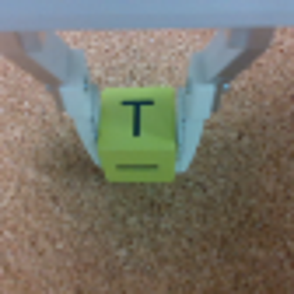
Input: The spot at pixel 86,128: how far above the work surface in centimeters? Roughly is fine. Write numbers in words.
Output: Four centimetres.
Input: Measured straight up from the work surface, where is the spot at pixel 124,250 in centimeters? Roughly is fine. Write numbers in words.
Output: Zero centimetres.
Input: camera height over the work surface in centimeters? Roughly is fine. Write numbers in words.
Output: Seventeen centimetres.
